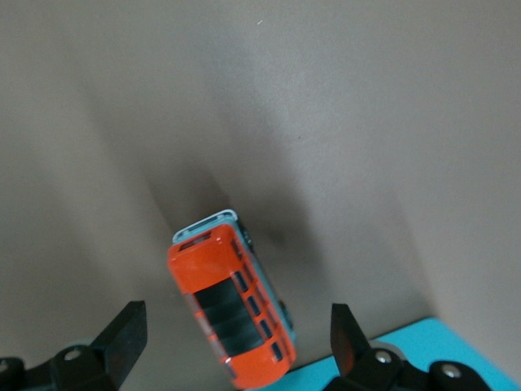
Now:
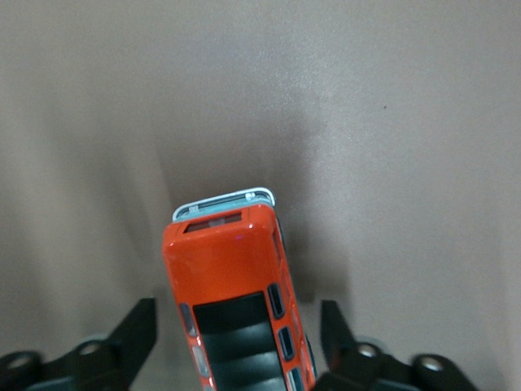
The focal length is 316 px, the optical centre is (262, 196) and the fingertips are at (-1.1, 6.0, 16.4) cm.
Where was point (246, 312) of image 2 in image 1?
[223, 291]
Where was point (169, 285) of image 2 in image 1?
[176, 284]
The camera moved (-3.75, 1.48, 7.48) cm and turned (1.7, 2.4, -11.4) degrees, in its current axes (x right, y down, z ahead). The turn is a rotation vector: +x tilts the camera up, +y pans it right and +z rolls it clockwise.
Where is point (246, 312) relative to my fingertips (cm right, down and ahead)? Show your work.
Same point in image 1: (223, 291)
Lens distortion: small
Corrected for the turn = (223, 291) rotated by (-1.7, -2.4, 11.4) degrees = (190, 291)
Disparity in x = 190 - 246 = -56 px
Pixels from centre = 190 - 262 = -72 px
Depth = (focal length * move right - pixels from centre * move ahead) / disparity = (316 * (-3.75) - (-72) * 7.48) / (-56) = (-1185 - (-538.56)) / (-56) = -646.44 / (-56) = 11.5 cm
Right of the camera = (x - centre x) * depth / focal length = (246 - 262) * 11.5 / 316 = -0.6 cm
Down from the camera = (y - centre y) * depth / focal length = (312 - 196) * 11.5 / 316 = 4.2 cm
Offset = (right, down, depth) - fingertips = (-0.6, 4.2, 11.5) - (-1.1, 6.0, 16.4) = (0.5, -1.8, -4.9) cm
Would the fingertips close on that exact spot? no
